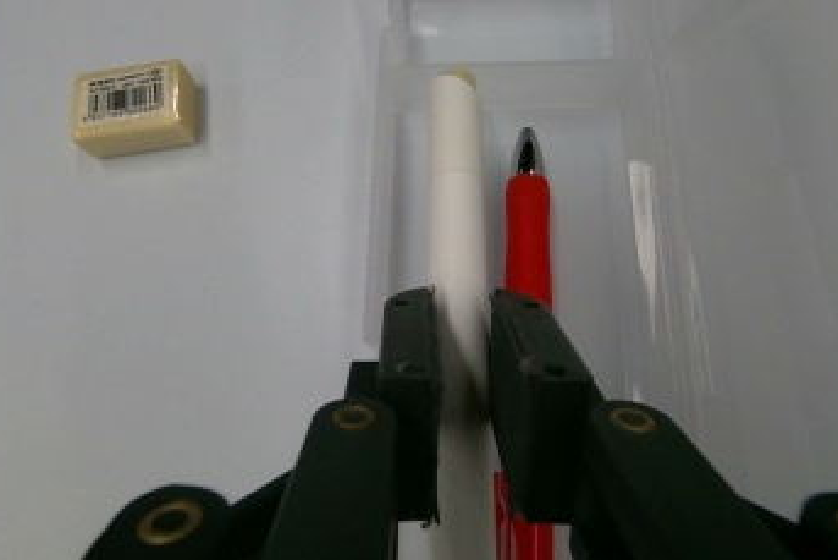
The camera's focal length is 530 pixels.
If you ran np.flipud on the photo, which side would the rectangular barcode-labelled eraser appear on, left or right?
Left

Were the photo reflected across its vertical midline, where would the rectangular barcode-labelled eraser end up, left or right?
Right

